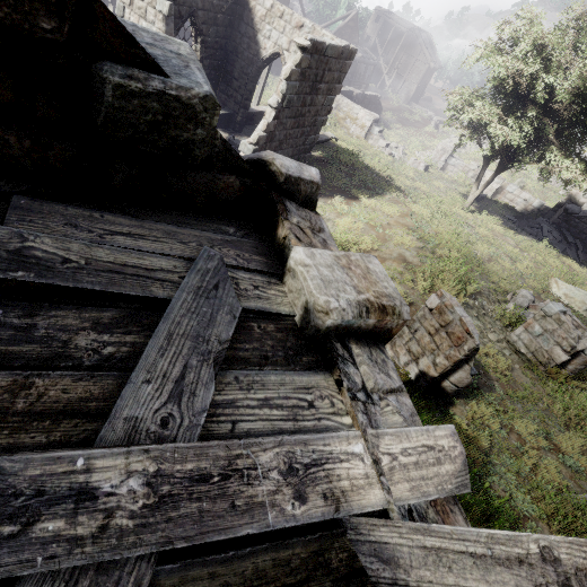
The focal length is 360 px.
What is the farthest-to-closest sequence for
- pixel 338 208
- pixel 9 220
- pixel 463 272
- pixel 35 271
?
pixel 338 208 → pixel 463 272 → pixel 9 220 → pixel 35 271

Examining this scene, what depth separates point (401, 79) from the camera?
209 ft

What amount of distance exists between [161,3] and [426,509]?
47.7 feet

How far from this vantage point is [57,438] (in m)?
1.33

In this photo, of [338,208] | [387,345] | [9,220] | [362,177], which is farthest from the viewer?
[362,177]

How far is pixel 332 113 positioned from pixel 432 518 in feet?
108

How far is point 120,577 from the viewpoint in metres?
1.07

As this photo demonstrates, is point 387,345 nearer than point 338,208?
Yes

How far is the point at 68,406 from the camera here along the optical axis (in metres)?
1.42

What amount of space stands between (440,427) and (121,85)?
8.76 ft

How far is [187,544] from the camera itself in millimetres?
1193

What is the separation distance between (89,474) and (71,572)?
282 mm

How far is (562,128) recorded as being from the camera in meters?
19.5

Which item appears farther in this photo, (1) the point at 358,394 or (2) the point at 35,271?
(1) the point at 358,394

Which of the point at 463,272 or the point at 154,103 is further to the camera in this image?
the point at 463,272

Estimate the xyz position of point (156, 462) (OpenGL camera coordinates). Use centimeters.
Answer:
(-53, -65, -132)

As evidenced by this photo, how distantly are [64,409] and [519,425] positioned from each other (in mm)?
8552

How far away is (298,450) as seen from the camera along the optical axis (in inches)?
64.7

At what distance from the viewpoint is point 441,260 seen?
12225 millimetres

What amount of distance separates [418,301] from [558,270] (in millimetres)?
12205

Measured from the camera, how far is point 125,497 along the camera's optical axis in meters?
1.19

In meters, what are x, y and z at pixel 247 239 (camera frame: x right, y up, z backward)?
(-0.36, 0.40, -2.80)

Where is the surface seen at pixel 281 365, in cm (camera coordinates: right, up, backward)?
(-7, -42, -206)
